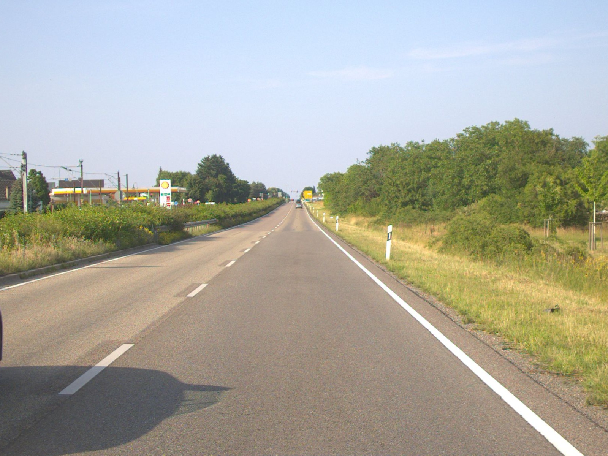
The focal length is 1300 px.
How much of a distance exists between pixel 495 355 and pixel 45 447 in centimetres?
671

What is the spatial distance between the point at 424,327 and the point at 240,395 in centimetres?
664

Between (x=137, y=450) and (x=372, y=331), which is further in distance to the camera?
(x=372, y=331)

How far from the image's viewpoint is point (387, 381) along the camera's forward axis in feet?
38.4

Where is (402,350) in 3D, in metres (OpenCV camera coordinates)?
(1.09, 1.34, 14.36)

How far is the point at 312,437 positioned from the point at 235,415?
121 cm

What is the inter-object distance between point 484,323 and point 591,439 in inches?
370

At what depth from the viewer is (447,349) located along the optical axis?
14442 mm

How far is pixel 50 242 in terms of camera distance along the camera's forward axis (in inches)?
1355

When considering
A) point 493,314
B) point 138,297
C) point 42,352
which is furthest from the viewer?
point 138,297

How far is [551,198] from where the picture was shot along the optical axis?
7551 cm

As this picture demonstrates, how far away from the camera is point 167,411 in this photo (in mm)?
9911

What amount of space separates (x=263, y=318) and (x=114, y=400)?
811 centimetres

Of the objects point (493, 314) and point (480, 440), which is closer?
point (480, 440)

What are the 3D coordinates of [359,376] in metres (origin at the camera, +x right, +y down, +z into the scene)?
(0.51, 1.36, 12.05)

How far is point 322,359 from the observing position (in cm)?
1340

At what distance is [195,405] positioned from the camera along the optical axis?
10.2m

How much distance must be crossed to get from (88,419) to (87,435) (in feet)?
2.26

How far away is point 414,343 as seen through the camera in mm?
14984

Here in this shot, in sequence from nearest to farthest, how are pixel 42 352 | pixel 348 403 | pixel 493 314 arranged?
pixel 348 403 → pixel 42 352 → pixel 493 314

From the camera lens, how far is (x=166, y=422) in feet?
30.8

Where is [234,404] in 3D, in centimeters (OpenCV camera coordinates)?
(-55, 138, 1026)

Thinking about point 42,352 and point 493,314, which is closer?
point 42,352
